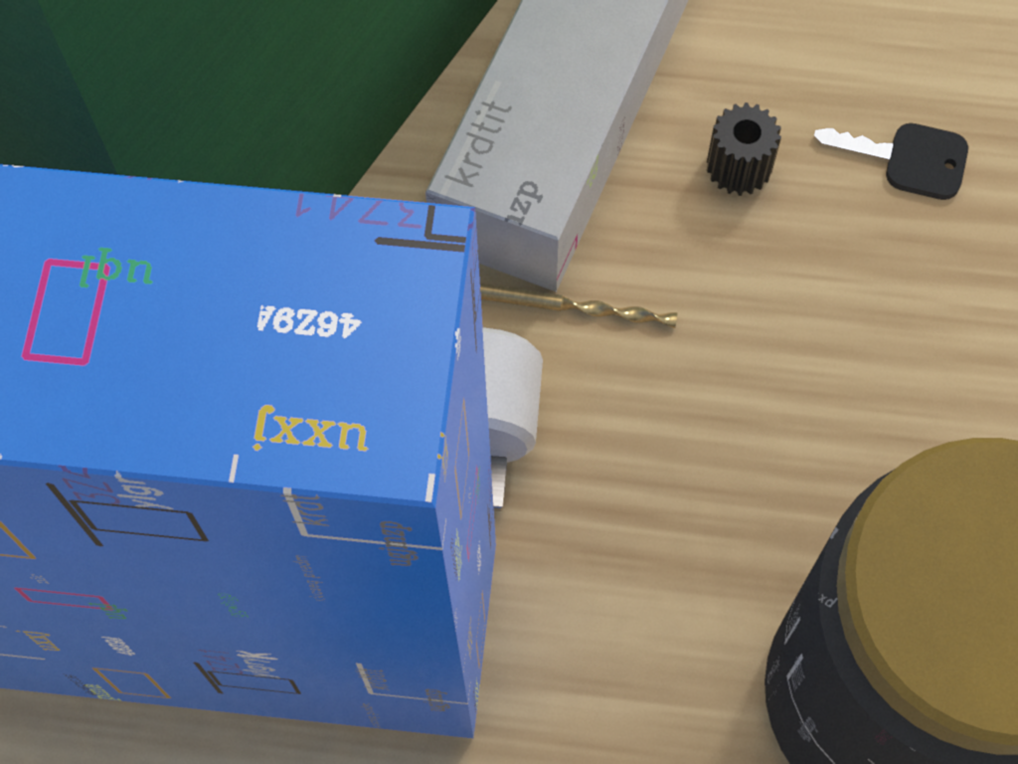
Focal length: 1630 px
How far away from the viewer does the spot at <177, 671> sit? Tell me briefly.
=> 43.3 cm, roughly.
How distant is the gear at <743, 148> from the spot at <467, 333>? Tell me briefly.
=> The distance is about 23.9 cm.
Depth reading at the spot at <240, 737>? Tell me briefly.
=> It's 47.8 cm away.
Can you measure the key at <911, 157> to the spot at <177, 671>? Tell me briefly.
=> 29.3 cm or so.
